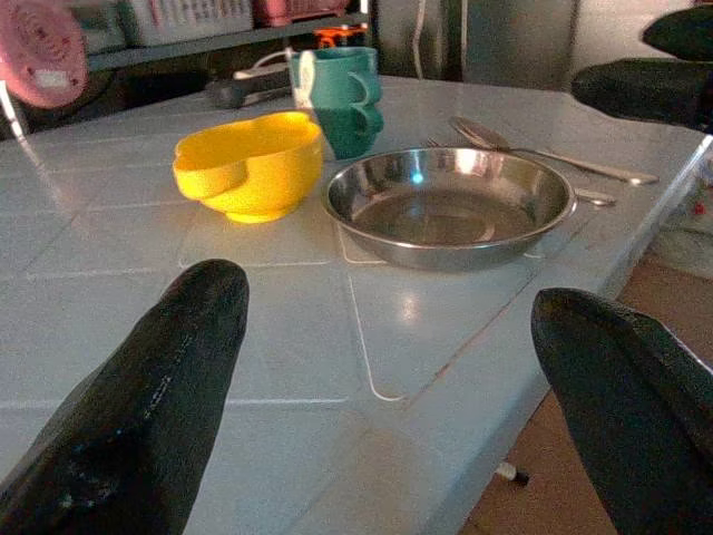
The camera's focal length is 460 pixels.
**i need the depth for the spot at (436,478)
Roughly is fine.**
Around 16 centimeters.

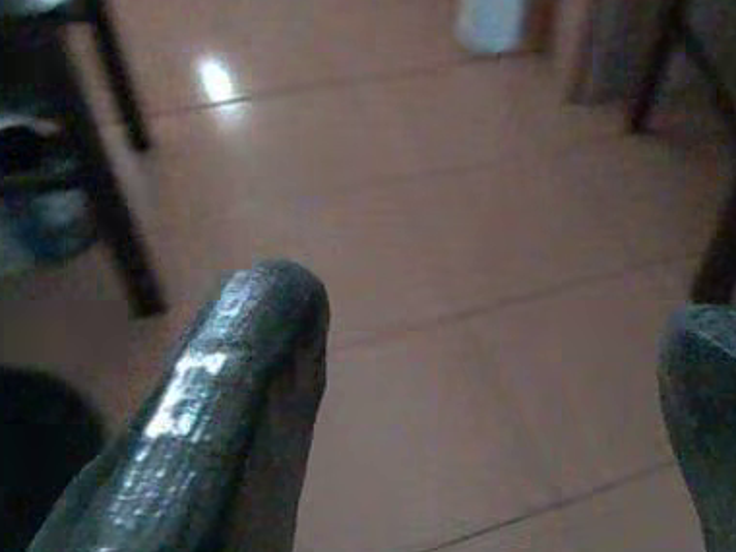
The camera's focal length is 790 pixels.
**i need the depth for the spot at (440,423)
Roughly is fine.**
Around 91 centimeters.

